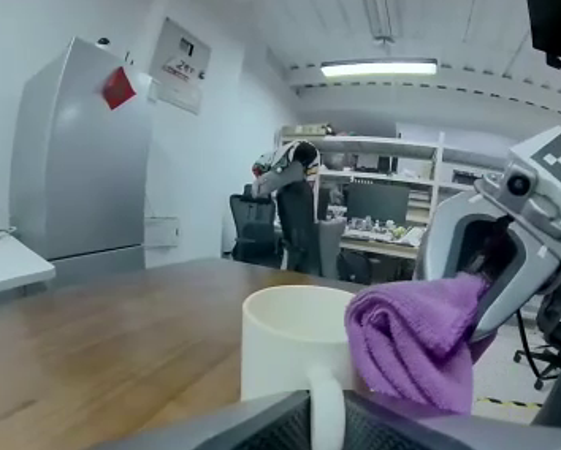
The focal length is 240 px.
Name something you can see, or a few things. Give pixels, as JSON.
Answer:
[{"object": "cloth", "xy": [417, 338]}]

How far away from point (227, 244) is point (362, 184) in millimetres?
1565

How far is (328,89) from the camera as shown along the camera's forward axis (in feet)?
11.368

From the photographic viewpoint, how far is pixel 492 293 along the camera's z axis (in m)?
0.107

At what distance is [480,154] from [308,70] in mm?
2529

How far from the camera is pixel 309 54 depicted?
287.2 centimetres

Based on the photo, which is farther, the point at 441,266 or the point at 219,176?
the point at 219,176

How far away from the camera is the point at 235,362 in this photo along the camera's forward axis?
225 millimetres

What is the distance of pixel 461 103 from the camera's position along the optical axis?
260.7 cm

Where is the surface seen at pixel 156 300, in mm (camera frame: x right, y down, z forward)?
(-207, 115, 367)

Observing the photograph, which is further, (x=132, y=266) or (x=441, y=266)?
(x=132, y=266)

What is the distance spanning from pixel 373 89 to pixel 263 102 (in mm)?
1580

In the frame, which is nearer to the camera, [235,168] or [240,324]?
[240,324]

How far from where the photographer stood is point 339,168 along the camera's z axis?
3403mm

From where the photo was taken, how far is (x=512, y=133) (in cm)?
230.9

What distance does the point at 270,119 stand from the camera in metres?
3.059

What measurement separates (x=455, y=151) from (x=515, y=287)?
310.1 centimetres

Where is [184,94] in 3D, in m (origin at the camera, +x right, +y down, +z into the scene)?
(-0.742, -1.006, 1.769)
